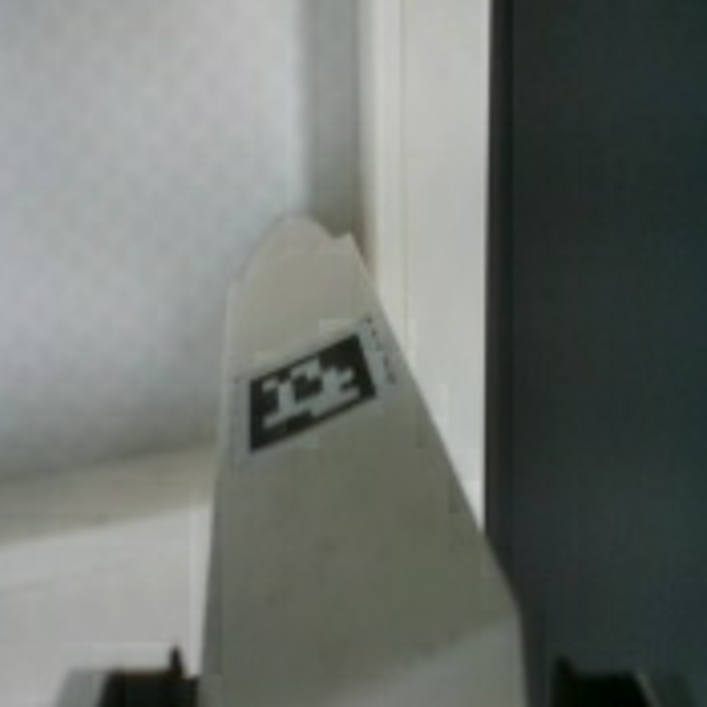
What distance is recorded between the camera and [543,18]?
18.3 cm

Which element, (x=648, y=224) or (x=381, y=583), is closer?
(x=381, y=583)

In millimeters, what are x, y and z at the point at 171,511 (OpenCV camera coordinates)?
(-47, 23, 161)

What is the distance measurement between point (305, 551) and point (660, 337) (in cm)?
16.6

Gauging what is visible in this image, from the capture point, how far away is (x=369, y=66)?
0.509ft

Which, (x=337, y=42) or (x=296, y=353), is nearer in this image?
(x=296, y=353)

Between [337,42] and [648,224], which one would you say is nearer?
[337,42]

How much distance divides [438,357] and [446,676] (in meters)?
0.105

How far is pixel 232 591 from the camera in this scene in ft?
0.241

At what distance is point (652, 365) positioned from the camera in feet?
0.679

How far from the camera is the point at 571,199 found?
0.194 metres

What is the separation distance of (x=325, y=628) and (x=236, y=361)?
0.195 ft

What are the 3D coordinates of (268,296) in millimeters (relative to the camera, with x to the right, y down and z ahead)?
(-19, -7, 140)

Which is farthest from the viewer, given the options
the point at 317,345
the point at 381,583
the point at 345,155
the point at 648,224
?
the point at 648,224

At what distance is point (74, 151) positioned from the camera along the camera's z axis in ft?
0.547

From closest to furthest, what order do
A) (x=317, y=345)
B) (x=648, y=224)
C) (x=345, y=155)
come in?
(x=317, y=345) < (x=345, y=155) < (x=648, y=224)

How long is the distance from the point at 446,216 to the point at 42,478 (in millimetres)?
119

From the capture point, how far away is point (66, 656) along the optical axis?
0.161 meters

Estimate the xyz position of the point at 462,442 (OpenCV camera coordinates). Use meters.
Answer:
(0.029, 0.013, 0.169)

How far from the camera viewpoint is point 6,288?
0.169 metres

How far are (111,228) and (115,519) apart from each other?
4.5cm

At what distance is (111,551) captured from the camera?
0.521 ft

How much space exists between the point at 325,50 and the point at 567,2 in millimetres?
69
